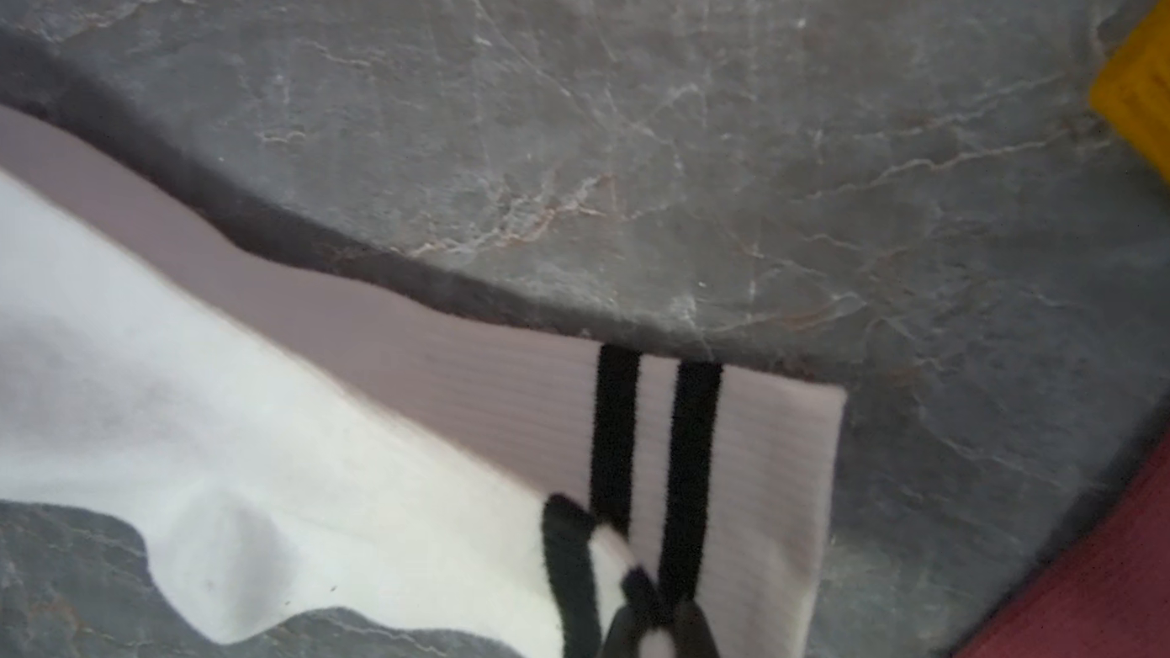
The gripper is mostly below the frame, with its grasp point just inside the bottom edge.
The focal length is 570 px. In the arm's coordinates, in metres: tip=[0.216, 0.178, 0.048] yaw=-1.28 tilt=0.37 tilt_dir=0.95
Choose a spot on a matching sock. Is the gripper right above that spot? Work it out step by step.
Matching sock: at (758, 442)
Where the gripper would land: (690, 532)
Gap right in the image ≈ 0.015 m
Gap up in the image ≈ 0.022 m
Image right, in the arm's axes = (cos(yaw), sin(yaw)) = (cos(-1.28), sin(-1.28)) = (0.287, -0.958)
Image up, in the arm's axes = (-sin(yaw), cos(yaw)) = (0.958, 0.287)
Move = gap right × image right + gap up × image up = 0.015 × (0.287, -0.958) + 0.022 × (0.958, 0.287) = (0.025, -0.008) m
New position = tip + move = (0.216, 0.178) + (0.025, -0.008) = (0.241, 0.170) m
Length of the move = √(0.025² + (-0.008)²) = 0.026 m
Lined up (within 0.02 m)? 0.026 ≥ 0.02, so no
